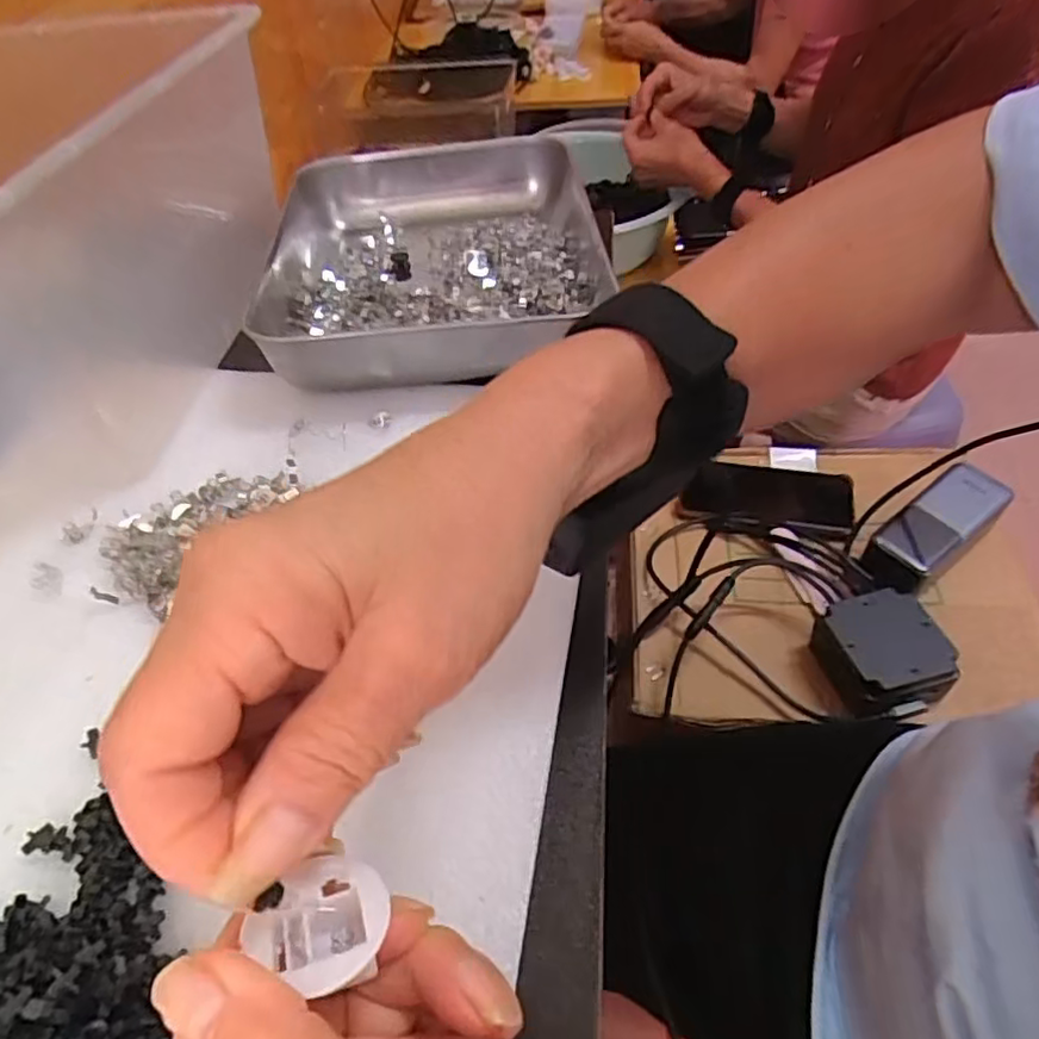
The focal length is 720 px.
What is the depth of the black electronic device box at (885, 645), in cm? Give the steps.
Edge pixels: (856, 595), (928, 707)
Physical span ≈ 10.1 cm
Span in pixels = √((928 - 856)² + (707 - 595)²) = 133 px
Distance = focal length · physical span / span in pixels = 720 · 10.1 / 133 = 54.7 cm
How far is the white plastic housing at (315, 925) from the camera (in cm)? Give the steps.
Edge pixels: (269, 971), (376, 871)
Physical span ≈ 3.5 cm
Span in pixels = √((376 - 269)² + (971 - 871)²) = 146 px
Distance = focal length · physical span / span in pixels = 720 · 3.5 / 146 = 17.3 cm
